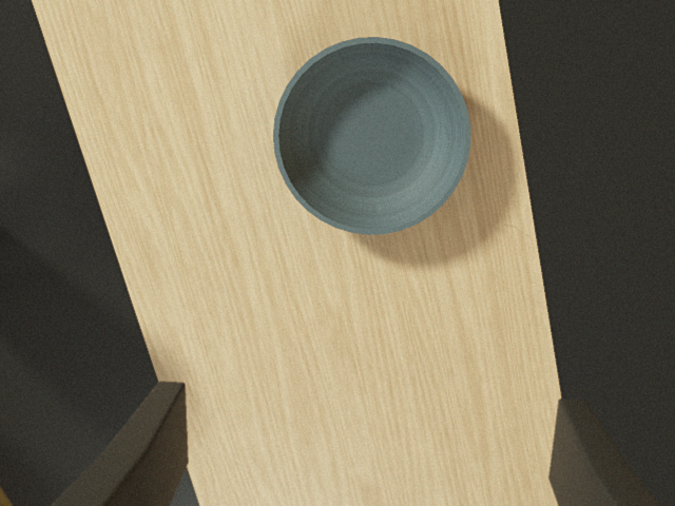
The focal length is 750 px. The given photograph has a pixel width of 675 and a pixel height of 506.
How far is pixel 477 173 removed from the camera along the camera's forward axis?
16.74 inches

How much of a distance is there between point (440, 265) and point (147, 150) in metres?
0.180

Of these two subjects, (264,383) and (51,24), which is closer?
(51,24)

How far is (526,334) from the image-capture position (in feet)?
1.487

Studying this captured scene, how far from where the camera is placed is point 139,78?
1.368 ft

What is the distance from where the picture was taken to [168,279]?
451 millimetres

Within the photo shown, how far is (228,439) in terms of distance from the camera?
18.94 inches

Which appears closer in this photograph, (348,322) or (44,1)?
(44,1)

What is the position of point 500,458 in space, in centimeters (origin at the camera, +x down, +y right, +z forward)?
(13.1, 10.4, 47.9)

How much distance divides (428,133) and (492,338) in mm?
132

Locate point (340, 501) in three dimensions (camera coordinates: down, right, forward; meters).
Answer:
(0.162, 0.002, 0.492)

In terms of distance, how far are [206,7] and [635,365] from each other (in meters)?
0.327

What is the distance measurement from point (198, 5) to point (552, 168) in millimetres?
213

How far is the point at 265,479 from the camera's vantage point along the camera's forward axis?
489mm

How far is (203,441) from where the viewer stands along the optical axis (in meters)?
0.482

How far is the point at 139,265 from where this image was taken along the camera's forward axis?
449mm
